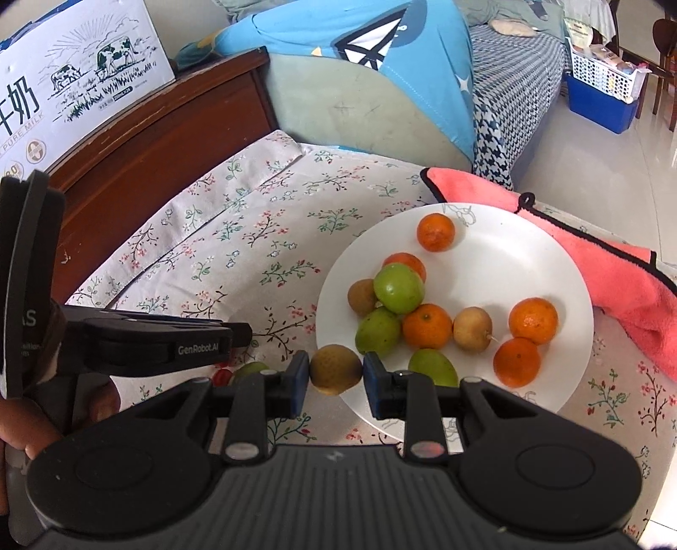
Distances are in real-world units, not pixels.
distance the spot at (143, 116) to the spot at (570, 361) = 473 mm.
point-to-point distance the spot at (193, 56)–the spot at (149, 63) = 226 mm.
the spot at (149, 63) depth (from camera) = 300 mm.
